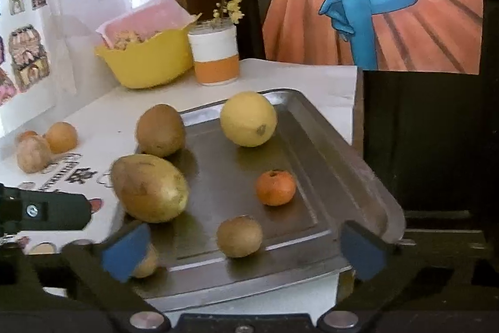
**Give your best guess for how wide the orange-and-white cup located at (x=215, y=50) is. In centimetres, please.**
7.9 cm.

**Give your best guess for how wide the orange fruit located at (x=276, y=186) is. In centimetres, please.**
3.1 cm.

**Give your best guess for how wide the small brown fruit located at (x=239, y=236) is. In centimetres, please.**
3.0 cm.

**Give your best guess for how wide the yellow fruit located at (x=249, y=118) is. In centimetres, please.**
5.7 cm.

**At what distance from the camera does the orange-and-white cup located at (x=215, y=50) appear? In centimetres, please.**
54.0 cm.

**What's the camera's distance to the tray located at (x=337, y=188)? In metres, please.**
0.255 m.

